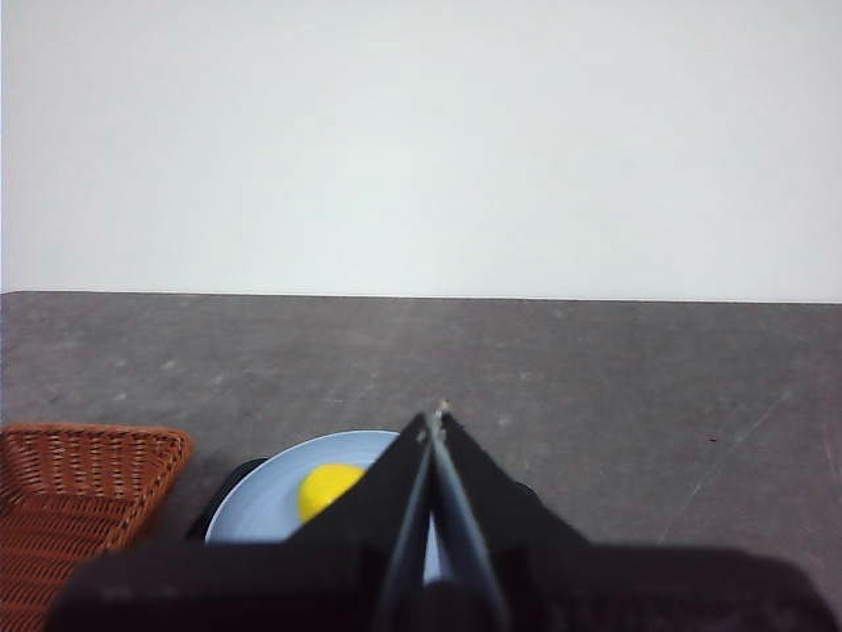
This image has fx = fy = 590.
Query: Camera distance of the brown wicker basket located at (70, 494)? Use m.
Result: 0.505 metres
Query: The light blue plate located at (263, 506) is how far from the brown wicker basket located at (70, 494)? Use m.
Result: 0.177 metres
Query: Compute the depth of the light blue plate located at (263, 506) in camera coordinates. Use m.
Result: 0.470 metres
